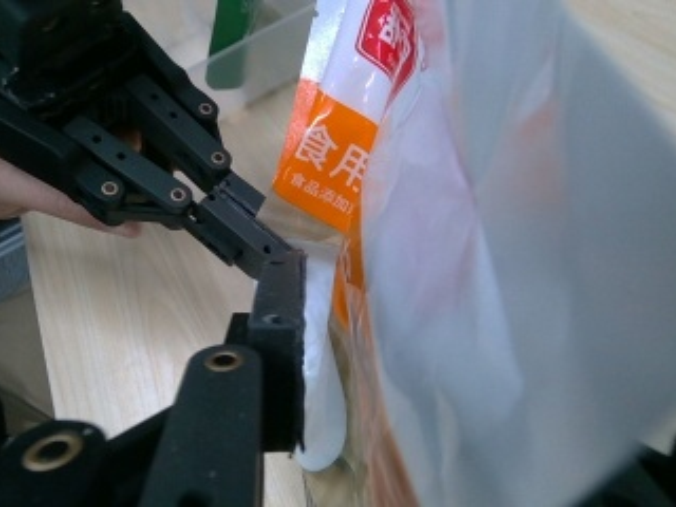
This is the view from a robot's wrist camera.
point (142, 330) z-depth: 24.4 cm.
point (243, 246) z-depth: 16.8 cm.
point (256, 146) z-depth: 30.5 cm.
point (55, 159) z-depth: 14.7 cm.
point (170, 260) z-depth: 26.7 cm.
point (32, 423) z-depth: 32.6 cm.
